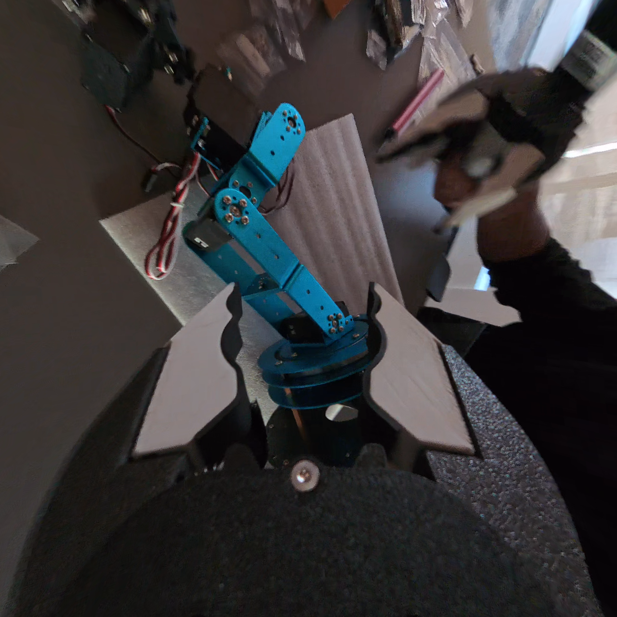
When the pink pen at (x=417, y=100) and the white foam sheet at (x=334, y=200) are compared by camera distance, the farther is the pink pen.
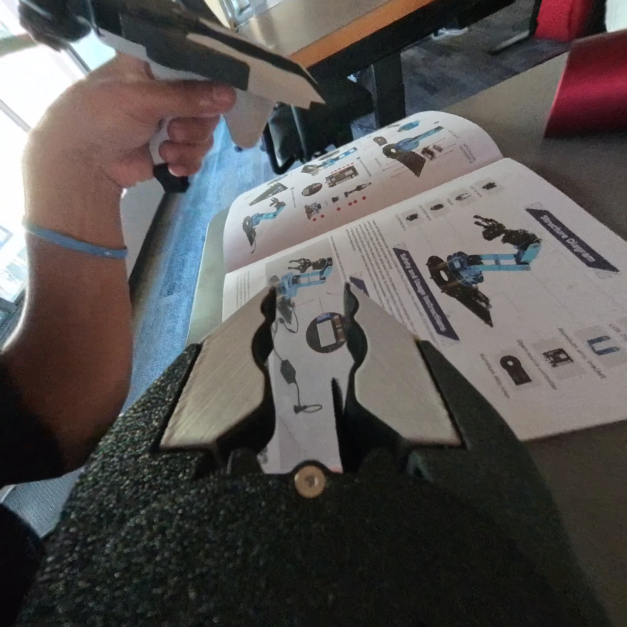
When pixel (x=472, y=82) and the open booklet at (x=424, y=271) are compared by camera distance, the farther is pixel (x=472, y=82).
